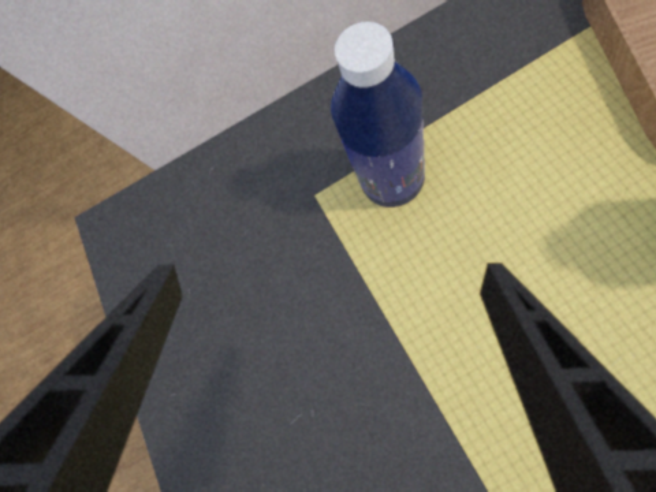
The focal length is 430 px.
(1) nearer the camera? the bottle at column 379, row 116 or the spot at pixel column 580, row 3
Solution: the bottle at column 379, row 116
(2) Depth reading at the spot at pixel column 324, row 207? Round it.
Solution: about 39cm
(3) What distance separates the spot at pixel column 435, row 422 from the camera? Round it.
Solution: about 33cm
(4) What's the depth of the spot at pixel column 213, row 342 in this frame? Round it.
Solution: about 38cm
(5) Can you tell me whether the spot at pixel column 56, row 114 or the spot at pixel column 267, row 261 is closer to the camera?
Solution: the spot at pixel column 267, row 261
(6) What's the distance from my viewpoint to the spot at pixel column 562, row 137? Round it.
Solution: about 36cm
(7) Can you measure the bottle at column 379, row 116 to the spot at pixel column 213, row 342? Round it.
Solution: about 25cm
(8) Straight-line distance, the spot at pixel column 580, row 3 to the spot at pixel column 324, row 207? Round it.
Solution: about 30cm
